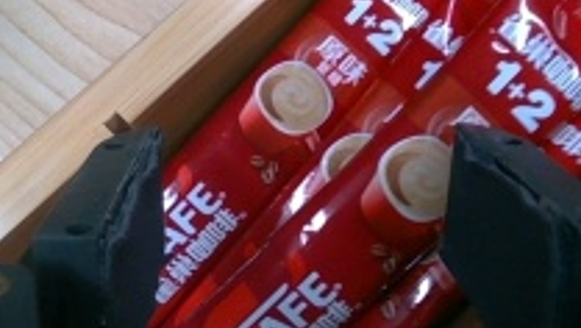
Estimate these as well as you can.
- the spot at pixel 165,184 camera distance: 0.12 m
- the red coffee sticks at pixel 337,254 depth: 0.11 m
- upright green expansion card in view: false
